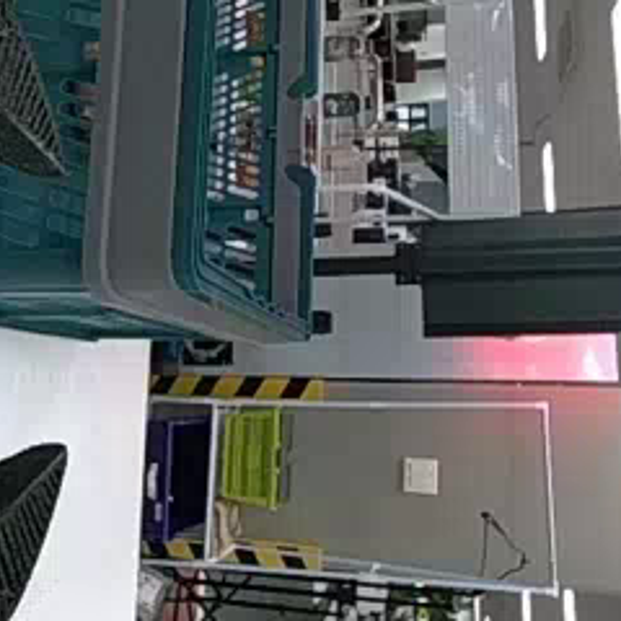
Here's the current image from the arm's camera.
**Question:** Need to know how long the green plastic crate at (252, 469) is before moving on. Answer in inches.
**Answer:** The maximum extent of the green plastic crate at (252, 469) is roughly 12.7 inches.

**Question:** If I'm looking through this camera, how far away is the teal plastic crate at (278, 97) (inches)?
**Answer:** Measured from the camera, the teal plastic crate at (278, 97) is 23.2 inches away.

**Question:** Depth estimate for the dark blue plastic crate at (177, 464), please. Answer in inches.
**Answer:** Looking through the camera, the dark blue plastic crate at (177, 464) is about 78.7 inches away.

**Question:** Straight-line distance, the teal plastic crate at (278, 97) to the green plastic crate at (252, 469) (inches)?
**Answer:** The segment joining the teal plastic crate at (278, 97) and the green plastic crate at (252, 469) has a length of 60.5 inches.

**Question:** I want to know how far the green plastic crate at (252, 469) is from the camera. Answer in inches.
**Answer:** Along the camera's viewing axis, the green plastic crate at (252, 469) is 75.3 inches out.

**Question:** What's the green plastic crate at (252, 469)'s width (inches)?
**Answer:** The green plastic crate at (252, 469) measures 8.1 inches across.

